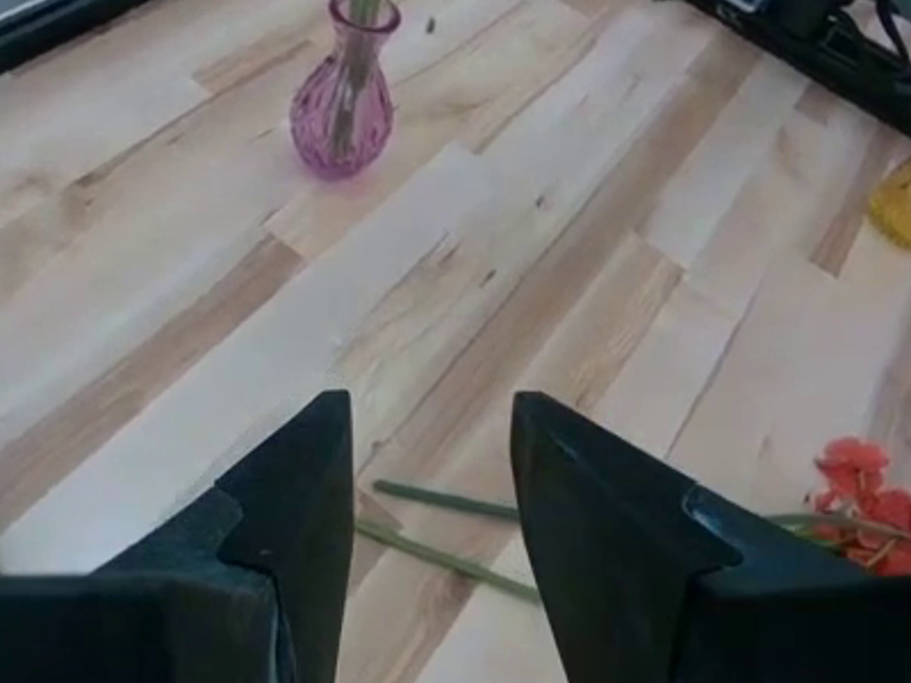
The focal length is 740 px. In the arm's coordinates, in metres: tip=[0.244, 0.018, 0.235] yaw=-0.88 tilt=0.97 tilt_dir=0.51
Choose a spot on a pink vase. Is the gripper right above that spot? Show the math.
Pink vase: at (345, 101)
Spot straight below the gripper: (248, 671)
Error right in the picture ≈ 0.022 m
Error up in the picture ≈ 0.280 m
Picture right, in the arm's axes = (cos(yaw), sin(yaw)) = (cos(-0.88), sin(-0.88)) = (0.637, -0.771)
Picture up, in the arm's axes = (-sin(yaw), cos(yaw)) = (0.771, 0.637)
Move = error right × picture right + error up × picture up = 0.022 × (0.637, -0.771) + 0.280 × (0.771, 0.637) = (0.230, 0.161) m
New position = tip + move = (0.244, 0.018) + (0.230, 0.161) = (0.474, 0.179) m
Distance to move = √(0.230² + 0.161²) = 0.281 m
Lined up (within 0.02 m)? 0.281 ≥ 0.02, so no
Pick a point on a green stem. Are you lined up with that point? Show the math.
Green stem: at (374, 531)
Spot straight below the gripper: (248, 671)
Error right in the picture ≈ 0.055 m
Error up in the picture ≈ 0.061 m
Picture right, in the arm's axes = (cos(yaw), sin(yaw)) = (cos(-0.88), sin(-0.88)) = (0.637, -0.771)
Picture up, in the arm's axes = (-sin(yaw), cos(yaw)) = (0.771, 0.637)
Move = error right × picture right + error up × picture up = 0.055 × (0.637, -0.771) + 0.061 × (0.771, 0.637) = (0.082, -0.004) m
New position = tip + move = (0.244, 0.018) + (0.082, -0.004) = (0.326, 0.014) m
Distance to move = √(0.082² + (-0.004)²) = 0.082 m
Lined up (within 0.02 m)? 0.082 ≥ 0.02, so no
